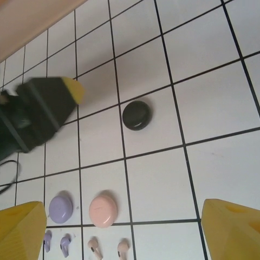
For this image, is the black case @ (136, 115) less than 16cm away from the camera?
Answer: no
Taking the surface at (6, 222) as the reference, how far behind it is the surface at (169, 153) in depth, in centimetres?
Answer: Relative to the surface at (6, 222), the surface at (169, 153) is further back by 25.0cm.
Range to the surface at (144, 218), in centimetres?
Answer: The picture puts the surface at (144, 218) at a depth of 31.2cm.
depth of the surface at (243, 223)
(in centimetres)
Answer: The camera sees the surface at (243, 223) at a depth of 6.9cm.
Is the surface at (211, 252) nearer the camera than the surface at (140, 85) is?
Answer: yes
